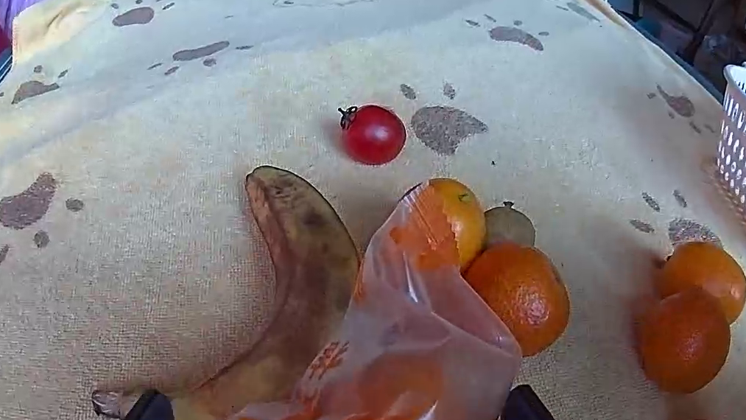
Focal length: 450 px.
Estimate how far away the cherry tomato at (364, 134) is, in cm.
21.1
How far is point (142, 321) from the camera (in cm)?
16.2
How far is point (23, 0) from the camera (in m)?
0.821
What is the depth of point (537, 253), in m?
0.143
